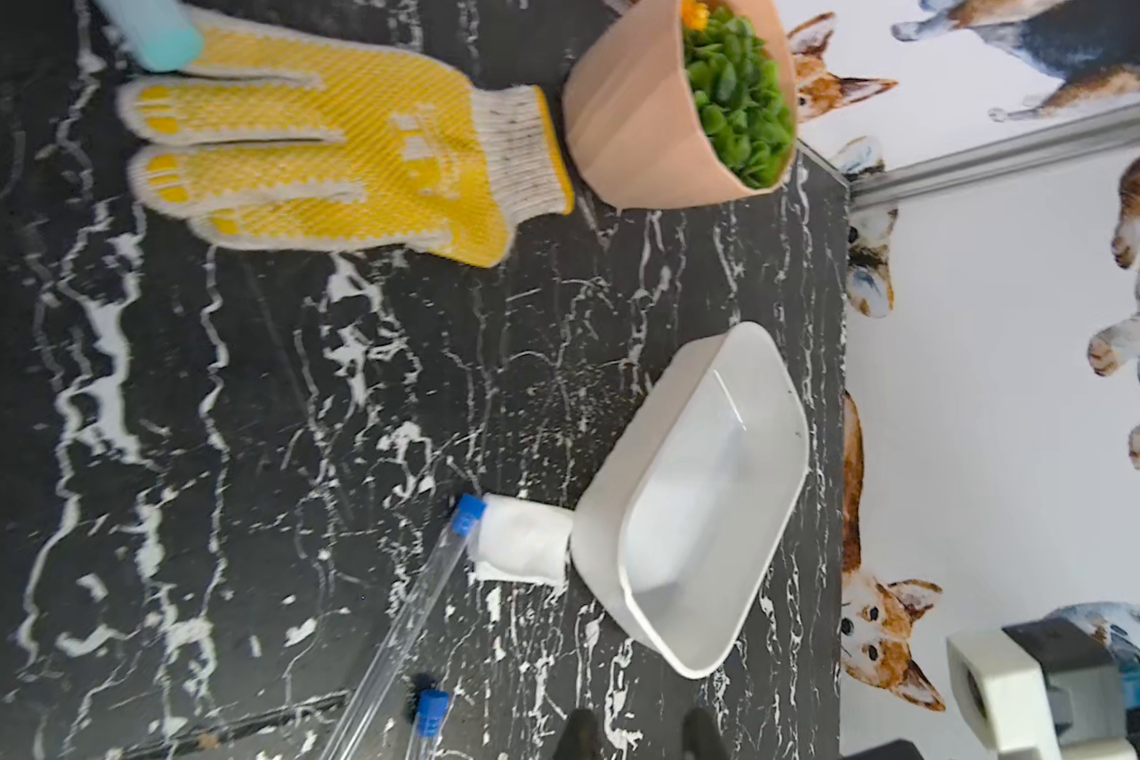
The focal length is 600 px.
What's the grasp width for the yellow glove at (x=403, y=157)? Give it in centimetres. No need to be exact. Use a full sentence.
Measured across, the yellow glove at (x=403, y=157) comes to 11 cm.

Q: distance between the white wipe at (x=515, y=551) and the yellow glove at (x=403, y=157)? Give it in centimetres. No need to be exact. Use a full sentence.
The actual distance between the white wipe at (x=515, y=551) and the yellow glove at (x=403, y=157) is close to 22 cm.

